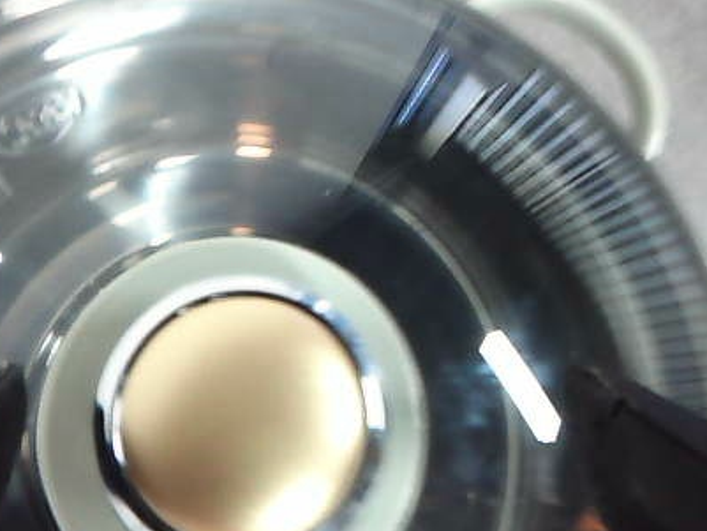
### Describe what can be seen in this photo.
The photo looks closely down on a clear glass lid with a gold-tan knob ringed in silver and pale grey-green. The glass is full of bright reflections, and a cream handle sticks out at the top right over a grey surface. Dark gripper parts show at the left and right edges.

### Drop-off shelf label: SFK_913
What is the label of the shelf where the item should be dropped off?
The drop-off shelf label is SFK_913.

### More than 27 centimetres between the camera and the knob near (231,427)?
No

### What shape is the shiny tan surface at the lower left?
Round

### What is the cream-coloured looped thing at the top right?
A handle

